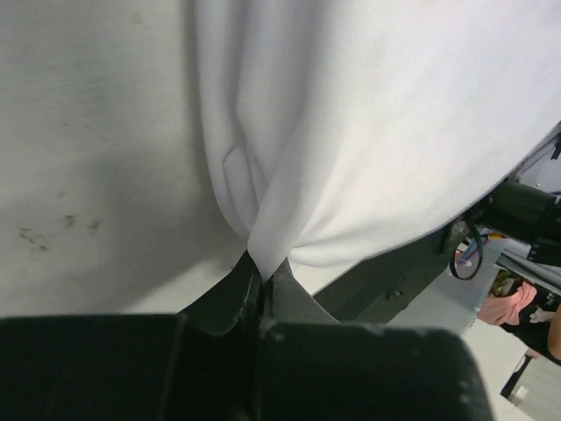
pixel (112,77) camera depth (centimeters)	10
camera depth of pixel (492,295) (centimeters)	125
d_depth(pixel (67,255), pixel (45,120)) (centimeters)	2
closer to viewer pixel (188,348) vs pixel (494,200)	pixel (188,348)
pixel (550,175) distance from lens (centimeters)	63
